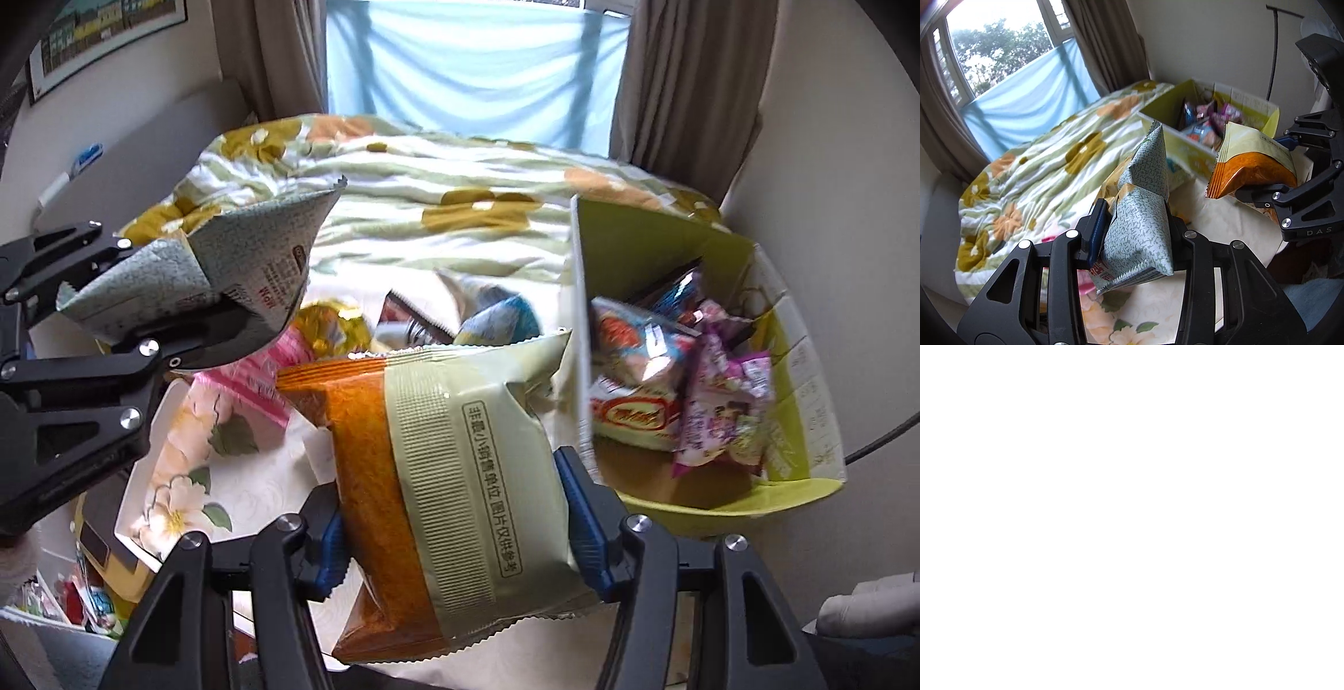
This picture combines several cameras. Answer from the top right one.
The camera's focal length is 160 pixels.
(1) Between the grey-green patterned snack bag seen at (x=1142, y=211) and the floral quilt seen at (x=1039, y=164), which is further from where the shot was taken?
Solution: The floral quilt
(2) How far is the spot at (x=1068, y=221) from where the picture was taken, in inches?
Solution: 16.8 in
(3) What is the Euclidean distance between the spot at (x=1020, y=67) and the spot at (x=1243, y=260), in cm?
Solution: 157.1 cm
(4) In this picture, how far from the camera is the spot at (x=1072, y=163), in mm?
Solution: 900 mm
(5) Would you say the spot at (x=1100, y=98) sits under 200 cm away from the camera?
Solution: Yes
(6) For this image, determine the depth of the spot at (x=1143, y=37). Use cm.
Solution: 114.2 cm
